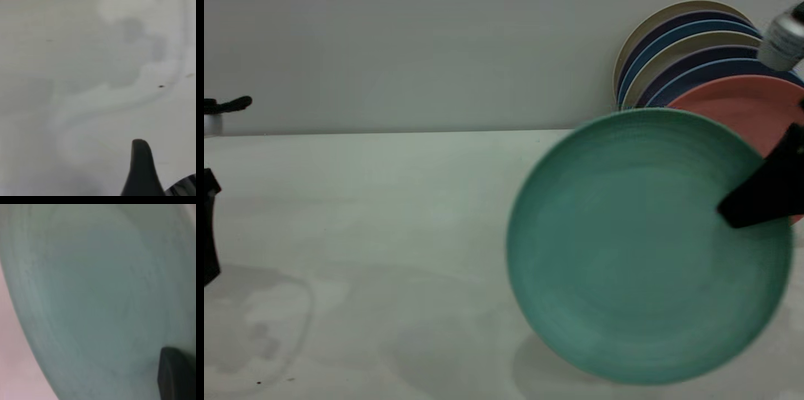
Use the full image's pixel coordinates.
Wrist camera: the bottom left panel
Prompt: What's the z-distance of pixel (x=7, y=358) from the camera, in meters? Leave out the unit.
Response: 0.321

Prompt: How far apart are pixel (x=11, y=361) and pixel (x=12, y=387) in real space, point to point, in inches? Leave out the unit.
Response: 1.3

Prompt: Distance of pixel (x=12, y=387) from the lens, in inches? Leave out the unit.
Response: 12.1

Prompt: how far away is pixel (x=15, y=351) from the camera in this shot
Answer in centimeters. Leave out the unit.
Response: 32.2

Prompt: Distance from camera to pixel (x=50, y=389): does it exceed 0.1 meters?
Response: yes

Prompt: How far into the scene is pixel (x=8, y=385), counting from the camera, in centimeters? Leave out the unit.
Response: 30.9

